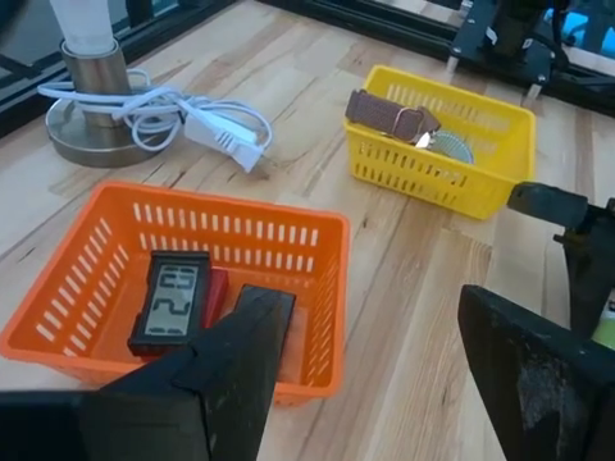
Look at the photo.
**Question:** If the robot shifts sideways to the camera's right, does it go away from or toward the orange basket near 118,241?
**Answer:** Away from.

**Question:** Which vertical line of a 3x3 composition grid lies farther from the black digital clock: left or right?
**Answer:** Right.

